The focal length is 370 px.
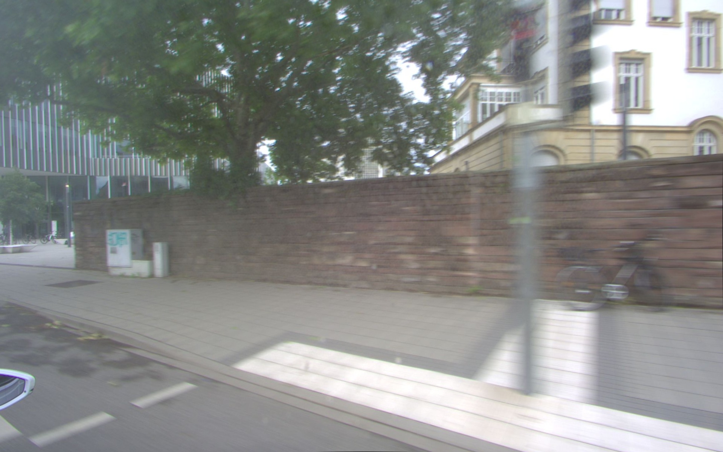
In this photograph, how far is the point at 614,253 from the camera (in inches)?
238

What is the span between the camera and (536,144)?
3.19 m

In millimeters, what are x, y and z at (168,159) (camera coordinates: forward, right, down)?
(18604, -9748, -3556)

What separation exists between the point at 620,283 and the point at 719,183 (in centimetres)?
198

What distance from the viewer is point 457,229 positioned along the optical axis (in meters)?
7.14

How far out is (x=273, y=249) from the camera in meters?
9.10

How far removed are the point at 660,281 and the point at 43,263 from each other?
1941 centimetres

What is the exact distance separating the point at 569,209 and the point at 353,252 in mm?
4234

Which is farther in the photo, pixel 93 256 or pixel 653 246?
pixel 93 256

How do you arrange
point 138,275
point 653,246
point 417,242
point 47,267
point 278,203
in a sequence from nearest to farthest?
point 653,246 < point 417,242 < point 278,203 < point 138,275 < point 47,267

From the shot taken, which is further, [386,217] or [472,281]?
[386,217]

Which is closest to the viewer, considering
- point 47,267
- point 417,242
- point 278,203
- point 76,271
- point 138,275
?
point 417,242

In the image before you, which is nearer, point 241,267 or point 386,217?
point 386,217

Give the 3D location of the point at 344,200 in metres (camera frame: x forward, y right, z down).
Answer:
(8.17, -0.39, -0.70)

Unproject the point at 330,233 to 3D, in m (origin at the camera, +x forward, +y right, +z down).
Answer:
(8.34, -0.71, 0.02)

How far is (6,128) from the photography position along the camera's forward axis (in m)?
40.8

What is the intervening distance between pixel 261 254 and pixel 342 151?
4.25 m

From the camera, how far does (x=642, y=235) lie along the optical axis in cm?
589

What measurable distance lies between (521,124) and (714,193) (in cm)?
460

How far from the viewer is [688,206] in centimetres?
565

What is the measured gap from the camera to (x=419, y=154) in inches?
645

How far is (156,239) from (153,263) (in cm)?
79

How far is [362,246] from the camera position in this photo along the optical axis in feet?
26.3
